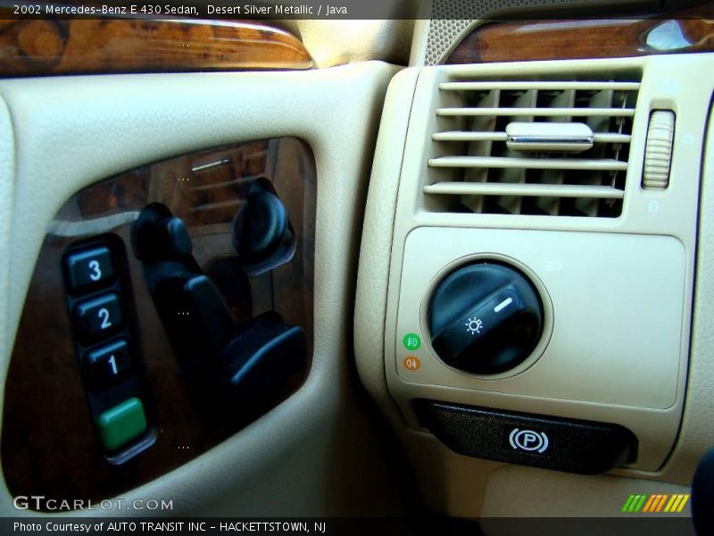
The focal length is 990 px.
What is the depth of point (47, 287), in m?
0.317
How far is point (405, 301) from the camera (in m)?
0.402
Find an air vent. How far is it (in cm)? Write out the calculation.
Location: (531, 148)
Endpoints: (431, 155), (629, 139)
Size in pixels = √((629 - 431)² + (155 - 139)²) = 199 px
Physical size ≈ 8.0 cm
Distance = focal length × physical size / size in pixels = 990 × 8.0 / 199 = 39.8 cm
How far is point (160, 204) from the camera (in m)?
0.348
